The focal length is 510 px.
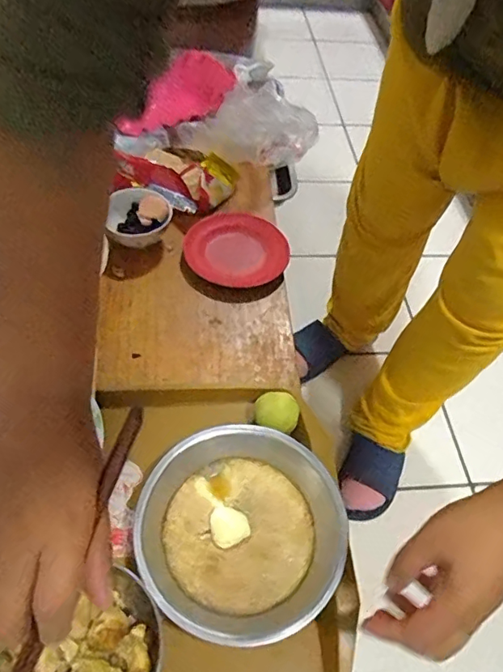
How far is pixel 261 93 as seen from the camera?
887 mm

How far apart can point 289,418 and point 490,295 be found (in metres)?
0.291

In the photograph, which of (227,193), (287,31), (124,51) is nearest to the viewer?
(124,51)

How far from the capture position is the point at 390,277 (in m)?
0.916

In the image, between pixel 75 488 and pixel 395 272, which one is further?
pixel 395 272

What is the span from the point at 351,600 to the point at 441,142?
20.25 inches

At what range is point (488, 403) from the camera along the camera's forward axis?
1.185 m

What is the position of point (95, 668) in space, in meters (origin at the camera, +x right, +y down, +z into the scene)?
(-0.120, 0.256, 0.392)

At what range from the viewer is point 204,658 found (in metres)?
0.544

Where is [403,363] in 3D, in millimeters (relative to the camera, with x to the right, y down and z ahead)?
(251, 45, 843)

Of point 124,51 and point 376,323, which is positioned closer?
point 124,51

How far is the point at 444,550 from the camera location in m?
0.352

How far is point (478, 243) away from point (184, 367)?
0.392m

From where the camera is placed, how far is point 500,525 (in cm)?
34.0

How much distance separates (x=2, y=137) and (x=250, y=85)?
81.4 centimetres

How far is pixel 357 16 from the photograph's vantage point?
2.141 metres

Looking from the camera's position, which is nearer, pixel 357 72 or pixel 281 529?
pixel 281 529

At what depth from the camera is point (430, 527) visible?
36.4cm

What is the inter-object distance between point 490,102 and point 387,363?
1.452 feet

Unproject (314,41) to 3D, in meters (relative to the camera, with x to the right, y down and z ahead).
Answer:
(0.263, -1.234, 2.136)

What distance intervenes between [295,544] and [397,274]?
573 mm

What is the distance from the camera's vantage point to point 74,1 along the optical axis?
24.9 cm

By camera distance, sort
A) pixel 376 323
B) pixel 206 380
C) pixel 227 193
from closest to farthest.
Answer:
pixel 206 380 < pixel 227 193 < pixel 376 323
